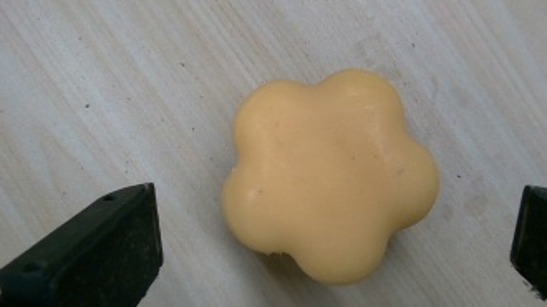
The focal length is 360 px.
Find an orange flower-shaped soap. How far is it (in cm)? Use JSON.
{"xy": [330, 175], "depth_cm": 10.0}
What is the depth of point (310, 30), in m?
0.136
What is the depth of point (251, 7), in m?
0.135
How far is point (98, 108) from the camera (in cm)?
13.2
